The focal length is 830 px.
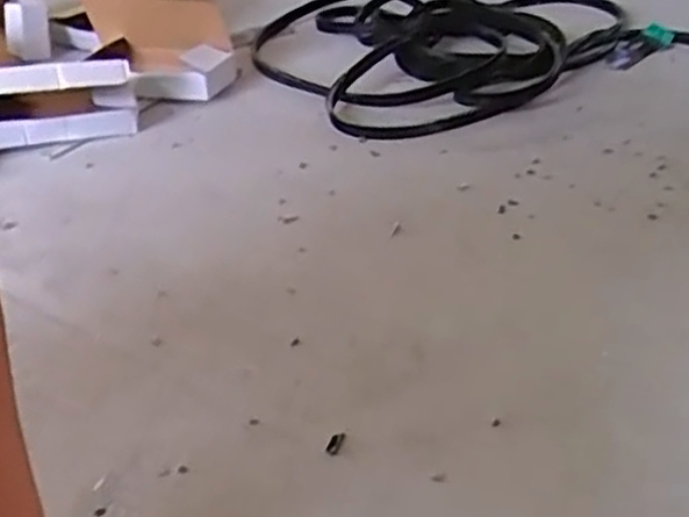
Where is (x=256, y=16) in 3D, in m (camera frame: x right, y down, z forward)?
(-0.191, -0.525, 1.830)

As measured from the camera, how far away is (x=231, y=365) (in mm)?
706

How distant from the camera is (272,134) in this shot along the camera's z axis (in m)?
1.091

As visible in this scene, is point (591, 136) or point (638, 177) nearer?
point (638, 177)

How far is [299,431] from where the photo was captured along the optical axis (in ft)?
2.093

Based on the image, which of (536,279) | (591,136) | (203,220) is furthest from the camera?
(591,136)

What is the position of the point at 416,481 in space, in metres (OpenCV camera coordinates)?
(0.052, 0.162, 0.592)

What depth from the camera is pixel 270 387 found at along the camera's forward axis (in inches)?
26.74

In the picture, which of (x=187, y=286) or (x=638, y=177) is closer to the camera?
(x=187, y=286)

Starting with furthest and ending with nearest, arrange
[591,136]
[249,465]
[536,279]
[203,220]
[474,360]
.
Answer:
[591,136] > [203,220] > [536,279] > [474,360] > [249,465]

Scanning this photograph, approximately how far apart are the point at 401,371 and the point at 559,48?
720 mm

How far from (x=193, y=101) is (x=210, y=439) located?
2.179 feet

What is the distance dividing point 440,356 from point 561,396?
105 millimetres

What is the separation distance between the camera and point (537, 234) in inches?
34.10

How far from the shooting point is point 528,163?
986 mm

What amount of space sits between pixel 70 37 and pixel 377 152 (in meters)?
0.610

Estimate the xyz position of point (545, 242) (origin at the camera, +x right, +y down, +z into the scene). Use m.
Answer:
(0.208, -0.017, 0.851)

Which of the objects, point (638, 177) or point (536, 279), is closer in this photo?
point (536, 279)

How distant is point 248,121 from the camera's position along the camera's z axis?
1.130 m

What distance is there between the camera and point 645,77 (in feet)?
3.930

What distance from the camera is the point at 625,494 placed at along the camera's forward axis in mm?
560

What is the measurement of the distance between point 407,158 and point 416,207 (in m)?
0.135

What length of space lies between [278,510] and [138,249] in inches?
15.77
